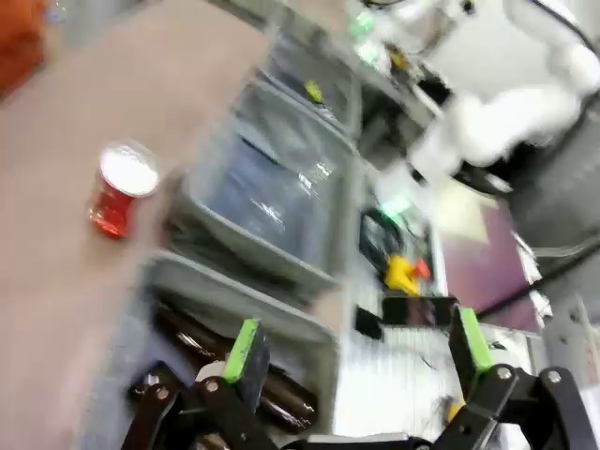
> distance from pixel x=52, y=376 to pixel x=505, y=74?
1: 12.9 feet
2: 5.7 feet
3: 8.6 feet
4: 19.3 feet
1: 12.9 feet
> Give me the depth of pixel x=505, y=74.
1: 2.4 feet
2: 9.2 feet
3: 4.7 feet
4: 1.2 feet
2: 9.2 feet
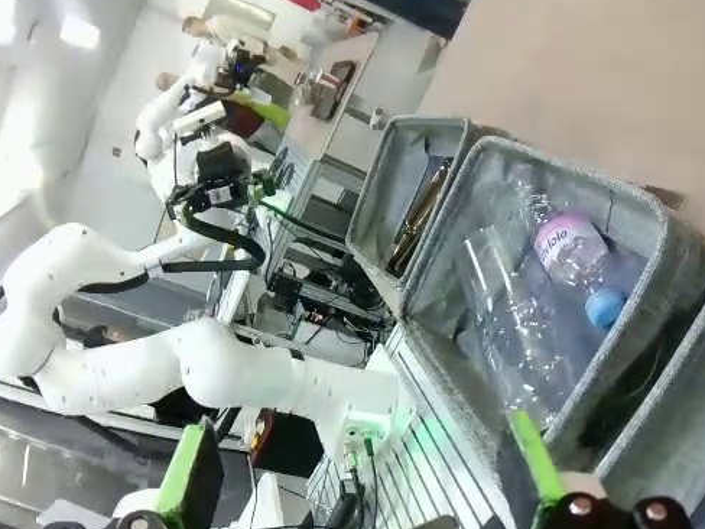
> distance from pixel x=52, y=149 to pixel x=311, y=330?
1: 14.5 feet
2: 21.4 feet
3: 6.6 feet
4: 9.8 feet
4: 9.8 feet
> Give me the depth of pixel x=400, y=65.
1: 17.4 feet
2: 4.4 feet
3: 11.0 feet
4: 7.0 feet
3: 11.0 feet
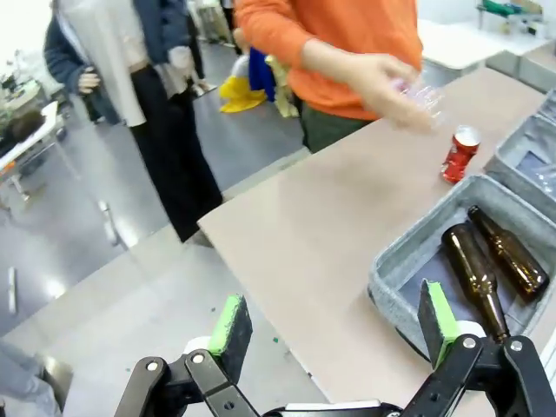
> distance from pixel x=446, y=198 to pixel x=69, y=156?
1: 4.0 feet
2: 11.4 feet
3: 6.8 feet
2: 11.4 feet
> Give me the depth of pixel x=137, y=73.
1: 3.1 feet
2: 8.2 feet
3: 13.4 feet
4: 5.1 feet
1: 3.1 feet
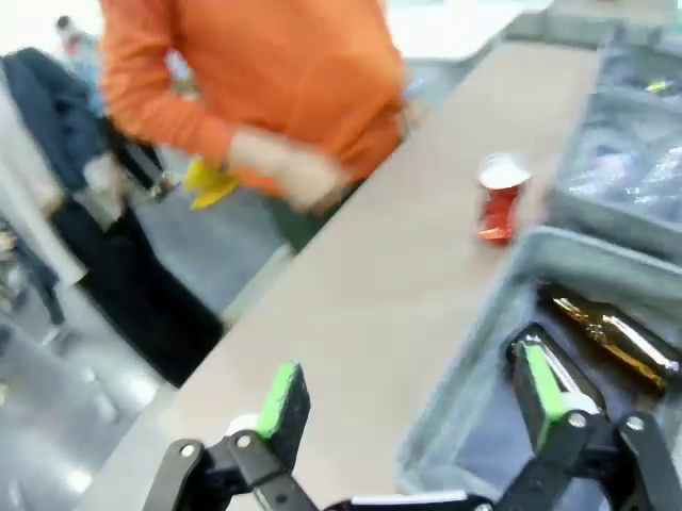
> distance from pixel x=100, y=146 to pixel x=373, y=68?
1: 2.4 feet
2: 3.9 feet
1: 2.4 feet
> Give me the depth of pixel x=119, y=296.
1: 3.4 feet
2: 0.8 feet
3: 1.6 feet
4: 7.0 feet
1: 3.4 feet
